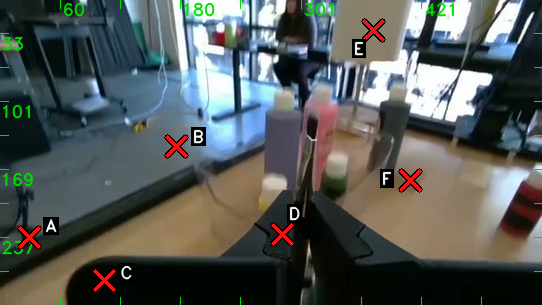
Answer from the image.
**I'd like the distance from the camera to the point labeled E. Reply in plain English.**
Along the camera's viewing axis, the point labeled E is 0.564 m out.

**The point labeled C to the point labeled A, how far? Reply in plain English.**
The estimated distance from the point labeled A to the point labeled C is 1.878 m.

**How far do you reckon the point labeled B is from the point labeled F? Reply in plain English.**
A string stretched from the point labeled B to the point labeled F would measure 2.245 m.

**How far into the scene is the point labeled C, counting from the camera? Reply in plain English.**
The camera sees the point labeled C at a depth of 0.036 m.

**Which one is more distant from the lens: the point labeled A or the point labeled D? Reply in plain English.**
As for the point labeled A and the point labeled D, the farther away is the point labeled A.

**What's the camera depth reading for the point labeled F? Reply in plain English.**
Seen from the camera, the point labeled F lies at a depth of 0.493 m.

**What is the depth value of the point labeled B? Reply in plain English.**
Seen from the camera, the point labeled B lies at a depth of 2.441 m.

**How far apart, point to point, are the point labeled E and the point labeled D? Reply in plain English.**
Measured point to point, the point labeled E and the point labeled D are 0.604 m apart.

